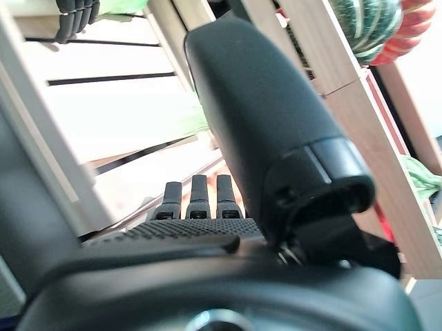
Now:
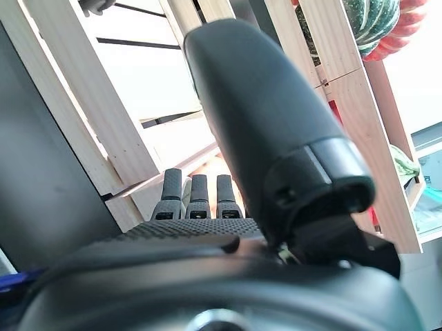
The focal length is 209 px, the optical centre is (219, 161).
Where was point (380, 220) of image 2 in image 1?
[397, 239]
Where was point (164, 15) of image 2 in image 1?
[159, 44]
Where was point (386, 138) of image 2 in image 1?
[395, 151]
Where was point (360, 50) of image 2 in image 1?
[361, 58]
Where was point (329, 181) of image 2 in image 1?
on the gripper
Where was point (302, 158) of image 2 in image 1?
on the gripper
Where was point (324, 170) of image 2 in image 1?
on the gripper
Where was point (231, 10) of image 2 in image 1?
hidden
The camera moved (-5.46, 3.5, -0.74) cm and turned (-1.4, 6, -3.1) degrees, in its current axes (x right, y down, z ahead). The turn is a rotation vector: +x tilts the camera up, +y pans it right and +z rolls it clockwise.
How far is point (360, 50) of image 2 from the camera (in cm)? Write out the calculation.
Same point in image 1: (361, 58)
Lens distortion: small
With the camera's turn undone = (361, 58) rotated by (1.4, -6, 3.1) degrees = (337, 65)
Parallax in x = 337 - 360 = -23 px
Pixels from centre = 337 - 219 = 118 px
Depth = (focal length × move right - pixels from centre × move ahead) / parallax = (209 × (-5.46) - 118 × (-0.74)) / (-23) = (-1141.14 - (-87.32)) / (-23) = -1053.82 / (-23) = 45.8 cm
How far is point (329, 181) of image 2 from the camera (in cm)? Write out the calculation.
Same point in image 1: it moves with the camera, so can't triangulate
Depth by eye ≈ 5.2 cm
